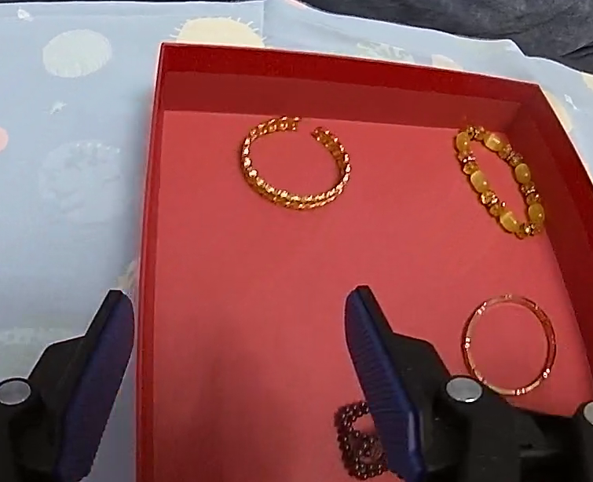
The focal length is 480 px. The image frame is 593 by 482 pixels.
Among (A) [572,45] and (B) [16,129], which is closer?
(B) [16,129]

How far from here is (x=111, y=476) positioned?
167mm

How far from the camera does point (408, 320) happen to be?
231 millimetres

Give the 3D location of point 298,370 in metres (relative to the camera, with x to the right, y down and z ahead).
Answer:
(0.002, 0.057, 0.207)

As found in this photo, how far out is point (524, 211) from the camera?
284 mm

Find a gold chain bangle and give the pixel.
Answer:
[297, 164]

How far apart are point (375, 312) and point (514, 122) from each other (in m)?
0.251

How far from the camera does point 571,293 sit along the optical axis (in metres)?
0.257

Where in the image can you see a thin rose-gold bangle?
(509, 346)

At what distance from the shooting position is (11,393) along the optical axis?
0.073m

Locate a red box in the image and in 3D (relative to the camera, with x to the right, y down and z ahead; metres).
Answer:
(573, 200), at (0.168, -0.018, 0.257)

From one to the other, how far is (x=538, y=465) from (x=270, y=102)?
0.762ft

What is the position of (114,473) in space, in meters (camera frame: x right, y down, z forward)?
(-0.068, 0.096, 0.168)

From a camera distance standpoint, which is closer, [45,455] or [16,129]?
[45,455]

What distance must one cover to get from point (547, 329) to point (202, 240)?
0.194 metres

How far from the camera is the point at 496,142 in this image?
299 millimetres

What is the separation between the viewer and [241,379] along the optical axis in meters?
0.199

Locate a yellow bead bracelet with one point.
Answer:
(499, 180)

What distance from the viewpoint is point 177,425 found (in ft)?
0.601

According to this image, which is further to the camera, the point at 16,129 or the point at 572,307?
the point at 572,307

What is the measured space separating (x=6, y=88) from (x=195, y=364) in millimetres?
200
